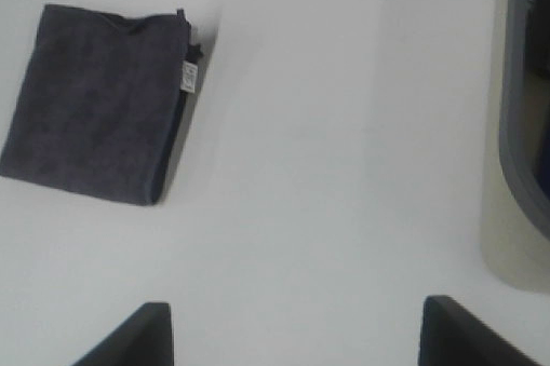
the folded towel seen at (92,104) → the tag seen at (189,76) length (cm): 9.0
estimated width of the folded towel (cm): 15.4
